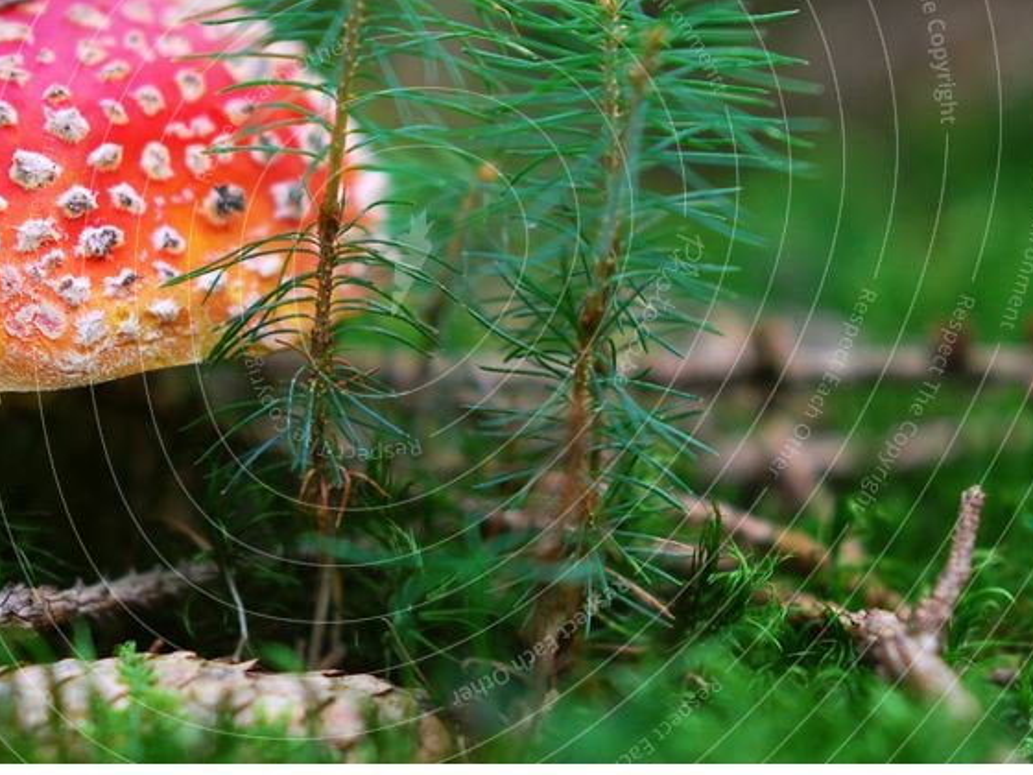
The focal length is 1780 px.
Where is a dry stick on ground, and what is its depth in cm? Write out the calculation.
Position in the image: (919, 626)
Opposite edges: (890, 678), (982, 489)
Apparent span = √((982 - 890)² + (678 - 489)²) = 210 px
Actual span ≈ 2.5 cm
Depth = focal length · actual span / apparent span = 1780 · 2.5 / 210 = 21.2 cm
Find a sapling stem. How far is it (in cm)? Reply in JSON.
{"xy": [325, 290], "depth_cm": 21.5}
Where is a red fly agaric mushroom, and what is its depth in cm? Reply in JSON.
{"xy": [37, 176], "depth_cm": 22.5}
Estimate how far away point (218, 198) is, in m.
0.232
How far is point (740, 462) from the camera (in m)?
0.283
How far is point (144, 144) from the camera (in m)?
0.230
